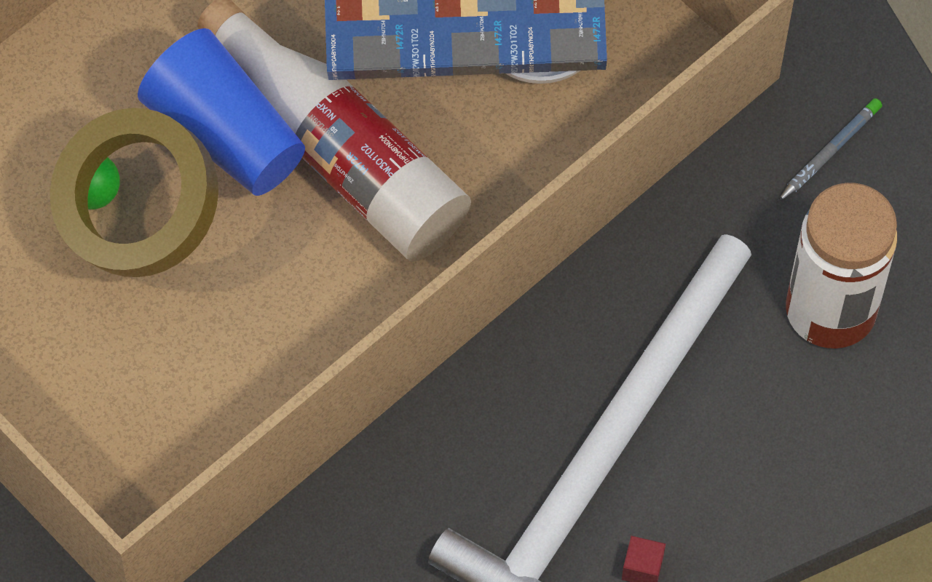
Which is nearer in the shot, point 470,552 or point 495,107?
point 470,552

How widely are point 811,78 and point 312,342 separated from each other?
0.41m

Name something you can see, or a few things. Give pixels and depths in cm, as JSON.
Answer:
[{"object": "block", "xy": [643, 560], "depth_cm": 229.8}, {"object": "jar", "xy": [842, 265], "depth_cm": 228.0}]

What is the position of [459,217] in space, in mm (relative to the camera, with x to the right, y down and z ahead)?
(-4, -50, 2406)

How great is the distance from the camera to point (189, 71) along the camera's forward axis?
2.38 metres

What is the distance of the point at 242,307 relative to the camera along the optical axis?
2.40 metres

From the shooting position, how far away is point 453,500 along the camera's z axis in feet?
7.68

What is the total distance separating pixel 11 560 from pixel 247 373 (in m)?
0.20

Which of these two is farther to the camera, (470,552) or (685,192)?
(685,192)

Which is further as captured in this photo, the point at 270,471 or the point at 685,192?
the point at 685,192

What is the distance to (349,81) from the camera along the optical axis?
247.5cm

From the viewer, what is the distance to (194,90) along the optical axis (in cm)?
238.0

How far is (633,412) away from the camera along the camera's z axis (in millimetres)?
2343

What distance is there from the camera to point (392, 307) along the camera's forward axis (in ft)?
7.87

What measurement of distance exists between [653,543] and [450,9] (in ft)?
1.28

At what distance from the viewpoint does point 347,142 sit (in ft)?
7.83

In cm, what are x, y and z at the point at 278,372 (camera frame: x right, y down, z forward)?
(-12.7, 5.5, 237.6)

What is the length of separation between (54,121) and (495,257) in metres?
0.35
